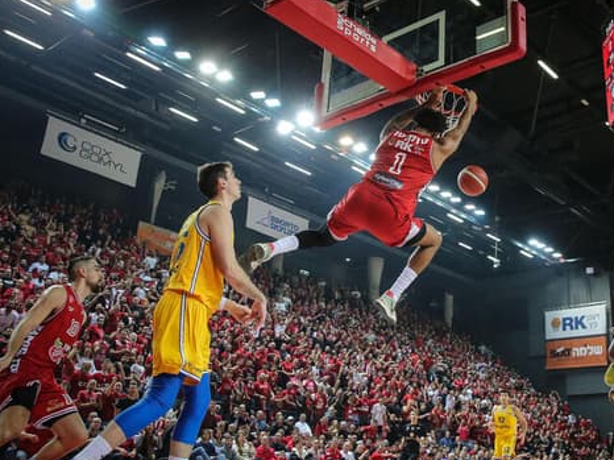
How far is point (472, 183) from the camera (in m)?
5.555
